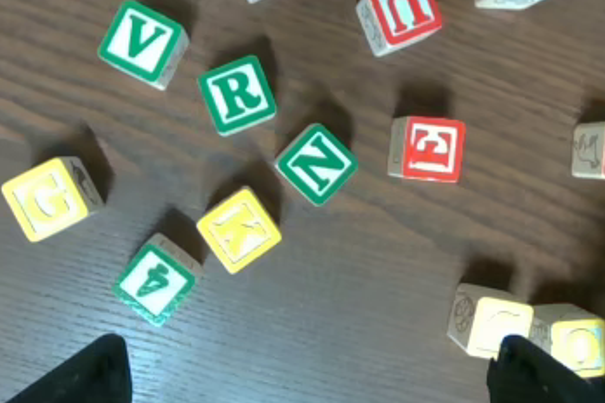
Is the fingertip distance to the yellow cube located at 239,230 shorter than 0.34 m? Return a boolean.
True
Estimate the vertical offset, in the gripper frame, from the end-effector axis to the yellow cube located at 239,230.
Down 0.071 m
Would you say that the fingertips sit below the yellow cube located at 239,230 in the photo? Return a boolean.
True
